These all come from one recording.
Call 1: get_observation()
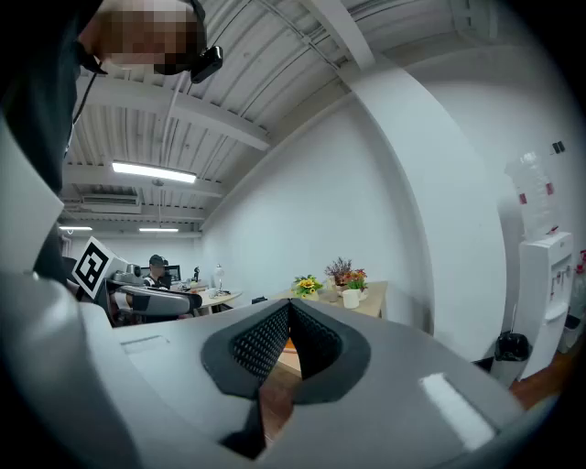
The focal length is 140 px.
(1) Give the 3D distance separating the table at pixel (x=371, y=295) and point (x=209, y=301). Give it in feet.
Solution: 5.0 feet or so.
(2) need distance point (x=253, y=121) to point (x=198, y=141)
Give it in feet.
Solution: They're about 3.2 feet apart.
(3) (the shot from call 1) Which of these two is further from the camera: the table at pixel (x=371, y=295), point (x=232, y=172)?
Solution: Looks like point (x=232, y=172).
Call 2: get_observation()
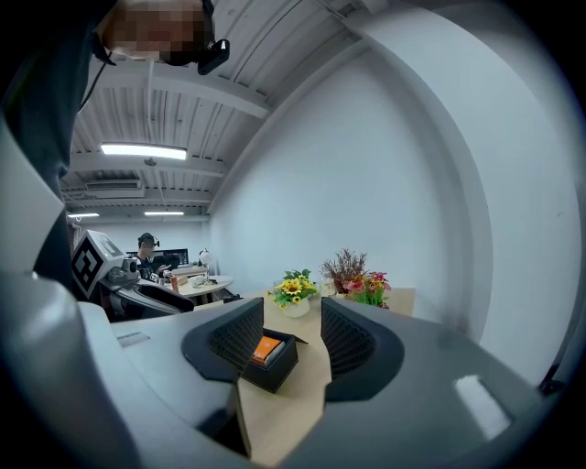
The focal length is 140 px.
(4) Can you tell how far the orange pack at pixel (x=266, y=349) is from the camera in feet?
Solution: It's 0.9 feet away.
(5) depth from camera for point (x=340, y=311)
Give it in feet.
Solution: Close to 0.3 feet.
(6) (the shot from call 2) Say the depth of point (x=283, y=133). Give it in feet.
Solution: The depth is 4.7 feet.
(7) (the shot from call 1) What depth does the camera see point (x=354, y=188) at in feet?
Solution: Depth: 4.0 feet.
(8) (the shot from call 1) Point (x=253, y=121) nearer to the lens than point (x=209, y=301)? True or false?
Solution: false
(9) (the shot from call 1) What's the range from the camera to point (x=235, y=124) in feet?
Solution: I'd say 4.7 feet.
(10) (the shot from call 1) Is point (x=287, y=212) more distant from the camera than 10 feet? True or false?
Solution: false
